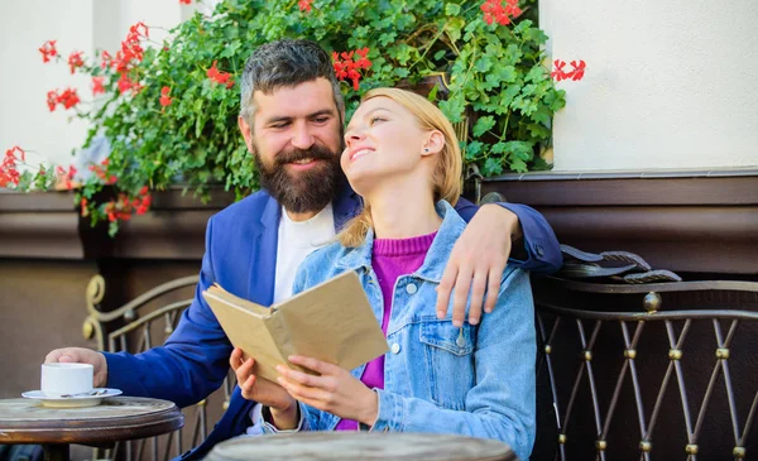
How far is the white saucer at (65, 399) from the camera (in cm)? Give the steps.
Edges: (21, 396), (121, 394)
Physical size ≈ 24.8 cm
Size in pixels = sqrt((121 - 21)^2 + (396 - 394)^2) = 100 px
Focal length ≈ 1040 px
Distance = focal length * physical size / size in pixels = 1040 * 24.8 / 100 = 257.9 cm
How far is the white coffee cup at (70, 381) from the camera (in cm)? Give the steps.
Edges: (40, 379), (93, 379)
Physical size ≈ 13.1 cm
Size in pixels = 93 - 40 = 53 px
Distance = focal length * physical size / size in pixels = 1040 * 13.1 / 53 = 257.1 cm
